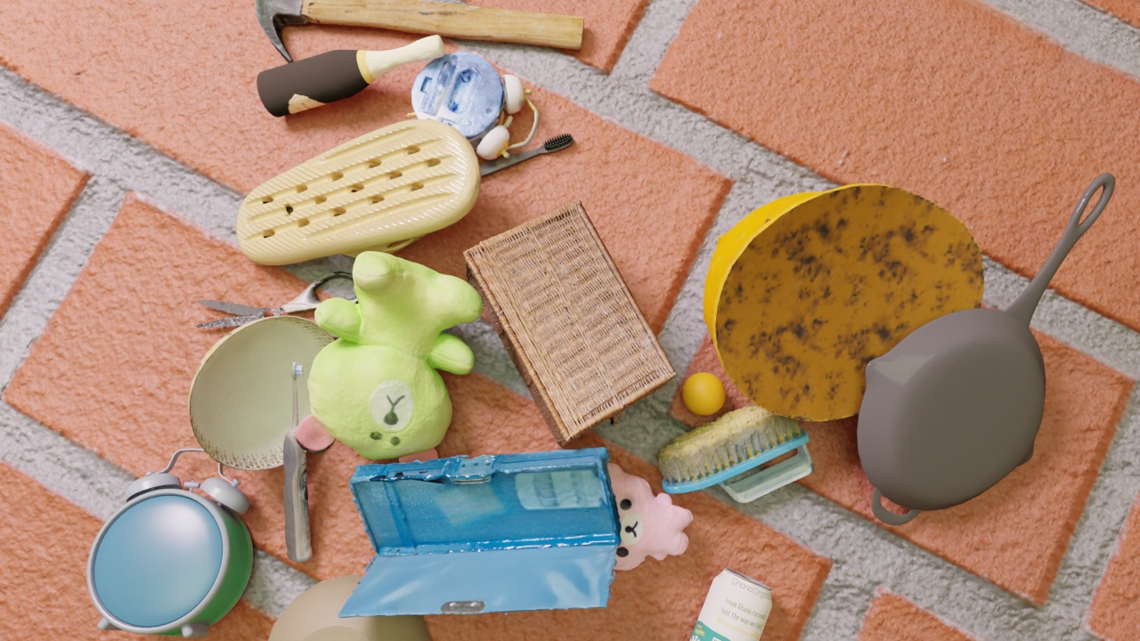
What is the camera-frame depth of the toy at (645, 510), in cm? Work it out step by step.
Edge pixels: (615, 464), (616, 570)
Actual span parallel to the image plane: about 9.6 cm
Apparent span = sqrt((616 - 615)^2 + (570 - 464)^2) = 106 px
Focal length: about 820 px
Depth = focal length * actual span / apparent span = 820 * 9.6 / 106 = 74.3 cm
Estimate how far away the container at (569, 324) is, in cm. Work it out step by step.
Edge pixels: (515, 226), (619, 417)
Actual span parallel to the image plane: about 19.5 cm
Apparent span = sqrt((619 - 515)^2 + (417 - 226)^2) = 217 px
Depth = focal length * actual span / apparent span = 820 * 19.5 / 217 = 73.7 cm
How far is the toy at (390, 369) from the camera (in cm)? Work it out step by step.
Edge pixels: (403, 258), (373, 461)
Actual span parallel to the image plane: about 18.3 cm
Apparent span = sqrt((403 - 373)^2 + (461 - 258)^2) = 205 px
Depth = focal length * actual span / apparent span = 820 * 18.3 / 205 = 73.2 cm
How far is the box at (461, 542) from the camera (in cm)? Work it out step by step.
Edge pixels: (369, 539), (620, 527)
Actual span parallel to the image plane: about 20.8 cm
Apparent span = sqrt((620 - 369)^2 + (539 - 527)^2) = 251 px
Depth = focal length * actual span / apparent span = 820 * 20.8 / 251 = 68.0 cm
